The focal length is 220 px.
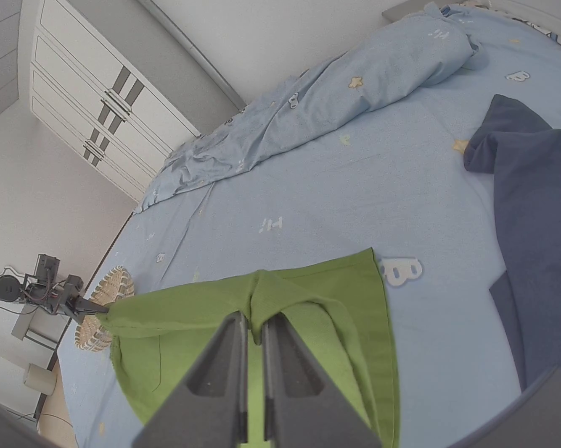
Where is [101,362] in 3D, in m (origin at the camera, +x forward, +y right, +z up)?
(0.434, -0.479, -0.409)

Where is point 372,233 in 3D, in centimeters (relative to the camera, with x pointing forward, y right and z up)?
(27.9, 12.0, -1.4)

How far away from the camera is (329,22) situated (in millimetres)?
957

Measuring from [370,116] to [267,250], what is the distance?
0.346m

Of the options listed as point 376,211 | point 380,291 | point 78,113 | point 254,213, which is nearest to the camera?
point 380,291

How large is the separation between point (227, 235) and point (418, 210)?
0.358 meters

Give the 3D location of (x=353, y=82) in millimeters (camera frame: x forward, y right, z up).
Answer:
(419, 170, 307)

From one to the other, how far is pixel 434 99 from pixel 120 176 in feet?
8.218

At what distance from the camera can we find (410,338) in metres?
0.188

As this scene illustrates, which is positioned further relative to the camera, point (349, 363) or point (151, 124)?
point (151, 124)

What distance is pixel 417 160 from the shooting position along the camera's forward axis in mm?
293

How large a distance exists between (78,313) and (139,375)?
0.675ft

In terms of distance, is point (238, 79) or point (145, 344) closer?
point (145, 344)

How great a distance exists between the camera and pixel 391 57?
0.372 meters

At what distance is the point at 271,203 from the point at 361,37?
1282 millimetres

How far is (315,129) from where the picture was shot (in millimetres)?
480

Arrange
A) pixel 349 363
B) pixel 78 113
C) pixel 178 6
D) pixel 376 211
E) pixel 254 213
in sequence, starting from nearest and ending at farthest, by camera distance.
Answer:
pixel 349 363
pixel 376 211
pixel 254 213
pixel 178 6
pixel 78 113

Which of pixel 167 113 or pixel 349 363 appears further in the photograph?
pixel 167 113

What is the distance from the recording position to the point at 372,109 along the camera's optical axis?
1.370ft

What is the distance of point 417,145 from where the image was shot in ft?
1.004

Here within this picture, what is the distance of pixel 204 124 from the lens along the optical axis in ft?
4.162

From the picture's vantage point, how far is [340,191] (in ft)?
1.160

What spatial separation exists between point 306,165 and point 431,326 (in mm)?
359
